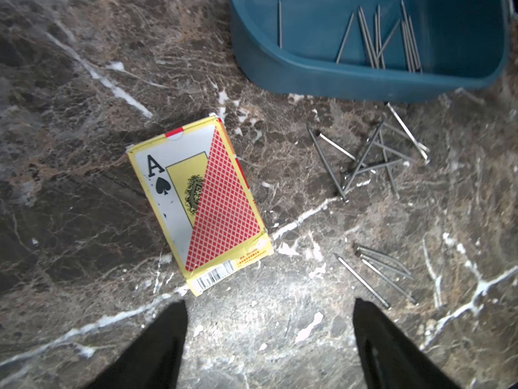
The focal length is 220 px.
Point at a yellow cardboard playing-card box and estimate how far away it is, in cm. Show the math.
Position in the image: (185, 164)
Edge pixels: (171, 131), (234, 271)
Span in the image = sqrt((234 - 171)**2 + (271 - 131)**2) = 154 px
Actual span ~ 10.4 cm
Distance from the camera = focal length * actual span / span in the image = 220 * 10.4 / 154 = 14.9 cm
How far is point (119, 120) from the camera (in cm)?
16.3
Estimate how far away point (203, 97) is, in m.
0.181
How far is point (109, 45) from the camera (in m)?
0.165
